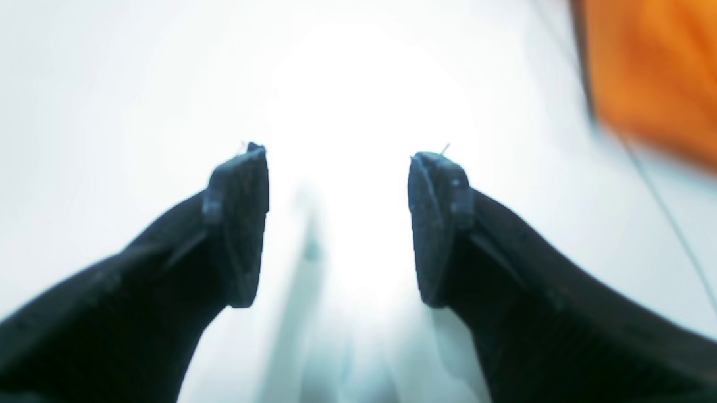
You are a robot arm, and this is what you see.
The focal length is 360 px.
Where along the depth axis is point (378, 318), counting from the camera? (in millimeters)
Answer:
From the lens, point (378, 318) is about 174 millimeters away.
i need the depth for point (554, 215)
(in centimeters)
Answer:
The depth of point (554, 215) is 16.8 centimeters.
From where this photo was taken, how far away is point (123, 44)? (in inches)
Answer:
The distance between the lens and point (123, 44) is 8.9 inches.
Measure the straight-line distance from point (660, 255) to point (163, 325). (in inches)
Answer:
Point (163, 325) lies at a distance from point (660, 255) of about 7.6 inches.
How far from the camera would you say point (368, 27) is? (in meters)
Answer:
From the viewpoint of this photo, point (368, 27) is 0.200 meters away.
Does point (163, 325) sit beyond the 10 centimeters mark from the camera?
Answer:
no
